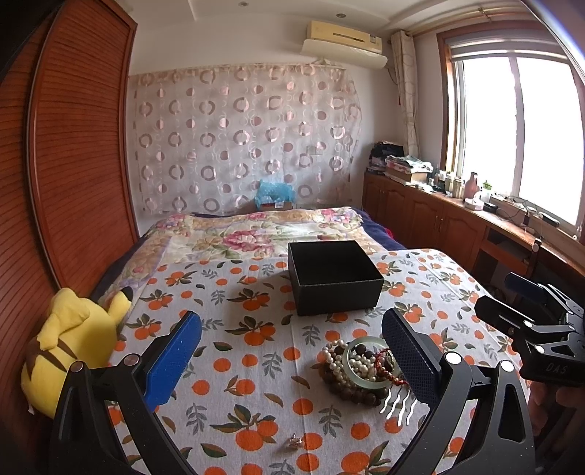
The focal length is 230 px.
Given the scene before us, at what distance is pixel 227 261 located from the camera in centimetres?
44.1

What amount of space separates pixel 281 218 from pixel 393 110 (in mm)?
1884

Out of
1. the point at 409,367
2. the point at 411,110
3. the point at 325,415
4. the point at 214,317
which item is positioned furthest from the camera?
the point at 411,110

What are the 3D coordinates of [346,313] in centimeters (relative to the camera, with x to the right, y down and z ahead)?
(8.2, 9.8, 32.7)

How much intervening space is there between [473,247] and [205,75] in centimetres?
255.5

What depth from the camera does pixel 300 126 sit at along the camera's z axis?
1945 mm

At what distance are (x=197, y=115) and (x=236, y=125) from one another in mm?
386

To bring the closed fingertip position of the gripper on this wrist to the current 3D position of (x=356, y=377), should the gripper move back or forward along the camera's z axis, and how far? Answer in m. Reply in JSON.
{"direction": "forward", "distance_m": 0.073}

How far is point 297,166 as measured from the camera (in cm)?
213.2

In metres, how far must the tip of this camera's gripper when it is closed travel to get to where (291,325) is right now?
0.19

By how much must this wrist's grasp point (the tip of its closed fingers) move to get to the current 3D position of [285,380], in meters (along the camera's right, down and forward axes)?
(-0.007, 0.116, 0.095)

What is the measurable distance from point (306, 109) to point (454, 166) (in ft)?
4.98

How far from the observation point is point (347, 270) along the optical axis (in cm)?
41.2

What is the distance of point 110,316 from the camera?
0.48 meters

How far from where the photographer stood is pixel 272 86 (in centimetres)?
171.0

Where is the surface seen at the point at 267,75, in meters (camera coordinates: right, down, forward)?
(-0.237, -1.630, 1.642)

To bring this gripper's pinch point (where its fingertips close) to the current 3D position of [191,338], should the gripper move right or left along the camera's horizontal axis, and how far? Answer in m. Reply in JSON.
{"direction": "left", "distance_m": 0.050}

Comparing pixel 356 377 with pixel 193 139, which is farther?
pixel 193 139

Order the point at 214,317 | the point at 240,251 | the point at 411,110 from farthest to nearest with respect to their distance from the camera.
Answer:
the point at 411,110 → the point at 240,251 → the point at 214,317

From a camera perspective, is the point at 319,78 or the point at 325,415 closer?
the point at 325,415

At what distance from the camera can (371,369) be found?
0.709 ft

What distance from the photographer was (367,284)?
0.31m

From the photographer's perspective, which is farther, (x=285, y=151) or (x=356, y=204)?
(x=356, y=204)

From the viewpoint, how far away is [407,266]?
0.44 meters

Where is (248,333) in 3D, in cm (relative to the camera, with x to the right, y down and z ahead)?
(-6.0, 11.5, 28.8)

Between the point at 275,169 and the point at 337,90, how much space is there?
1.06 m

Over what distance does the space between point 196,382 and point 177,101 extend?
2.24 metres
